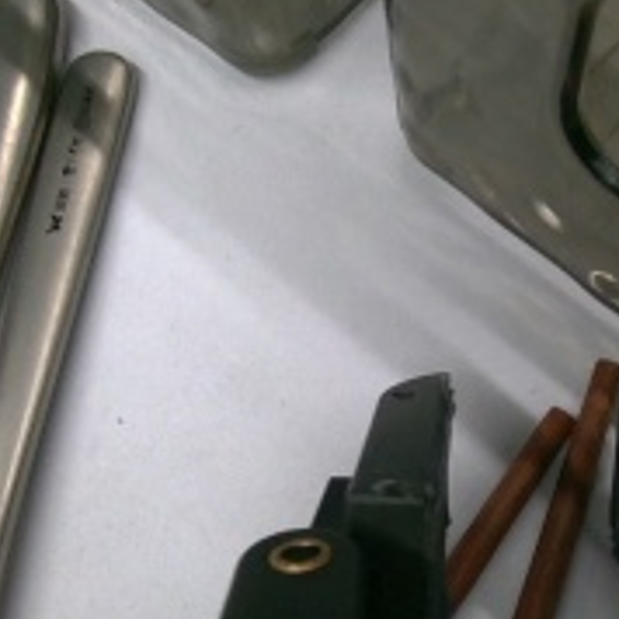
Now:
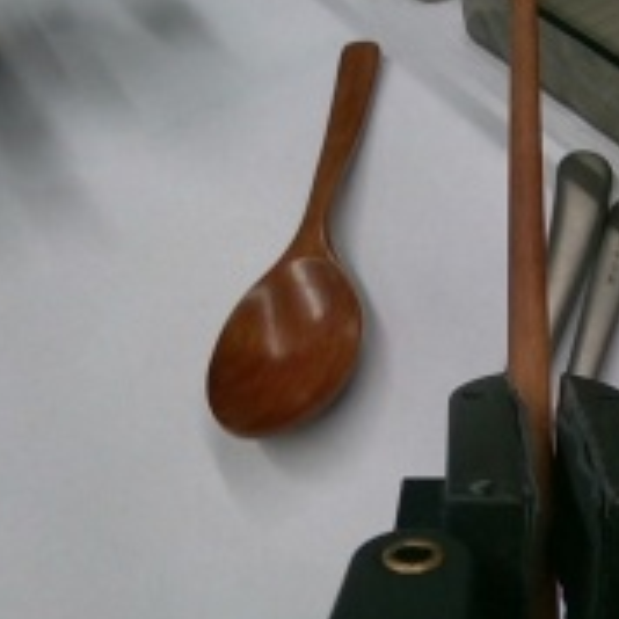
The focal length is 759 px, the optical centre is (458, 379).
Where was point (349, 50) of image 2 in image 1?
out of view
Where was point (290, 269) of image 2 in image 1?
out of view
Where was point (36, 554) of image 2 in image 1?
out of view
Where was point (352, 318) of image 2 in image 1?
out of view
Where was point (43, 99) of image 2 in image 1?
out of view
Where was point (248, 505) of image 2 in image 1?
out of view
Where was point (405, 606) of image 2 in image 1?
on the gripper
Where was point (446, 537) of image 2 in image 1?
on the gripper
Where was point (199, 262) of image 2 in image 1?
out of view
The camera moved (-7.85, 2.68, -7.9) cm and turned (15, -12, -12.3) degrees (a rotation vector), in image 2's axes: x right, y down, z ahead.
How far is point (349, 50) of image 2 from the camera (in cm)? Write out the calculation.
In image 1: out of view, so can't triangulate
Depth by eye ≈ 29.4 cm
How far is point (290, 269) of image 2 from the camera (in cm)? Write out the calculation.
In image 1: out of view, so can't triangulate
Depth by eye ≈ 22.3 cm
